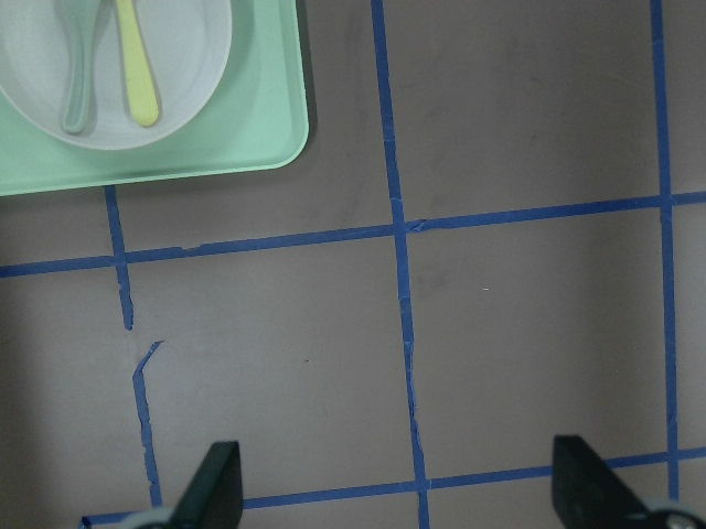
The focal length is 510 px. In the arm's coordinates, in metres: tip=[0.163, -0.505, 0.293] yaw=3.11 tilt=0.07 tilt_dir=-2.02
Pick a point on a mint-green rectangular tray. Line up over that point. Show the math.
Mint-green rectangular tray: at (250, 127)
Where the gripper would land: (363, 317)
Offset right in the image ≈ -0.091 m
Offset up in the image ≈ 0.166 m
Image right, in the arm's axes = (cos(yaw), sin(yaw)) = (cos(3.11), sin(3.11)) = (-1.000, 0.032)
Image up, in the arm's axes = (-sin(yaw), cos(yaw)) = (-0.032, -1.000)
Move = offset right * image right + offset up * image up = -0.091 * (-1.000, 0.032) + 0.166 * (-0.032, -1.000) = (0.086, -0.169) m
Goal = tip + move = (0.163, -0.505) + (0.086, -0.169) = (0.249, -0.674) m
Distance to move = sqrt(0.086^2 + (-0.169)^2) = 0.190 m
Lined up before the move (within 0.02 m)? 0.190 >= 0.02, so no
